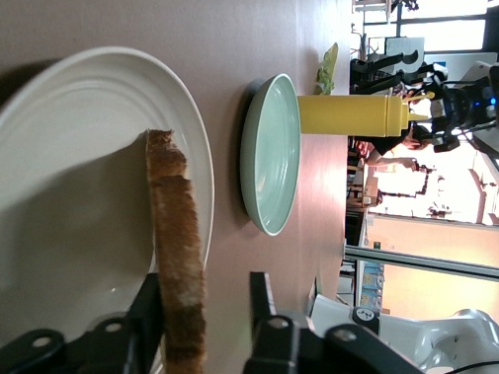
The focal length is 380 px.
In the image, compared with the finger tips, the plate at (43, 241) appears higher.
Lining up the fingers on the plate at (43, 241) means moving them 8 centimeters left and 2 centimeters up.
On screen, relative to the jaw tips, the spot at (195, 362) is lower.
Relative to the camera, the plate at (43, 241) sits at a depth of 18 centimeters.
